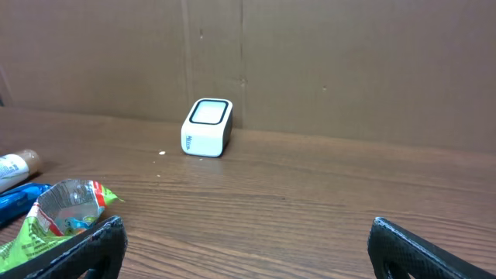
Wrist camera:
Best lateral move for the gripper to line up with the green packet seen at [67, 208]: left.
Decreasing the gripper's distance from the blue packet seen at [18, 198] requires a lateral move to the left.
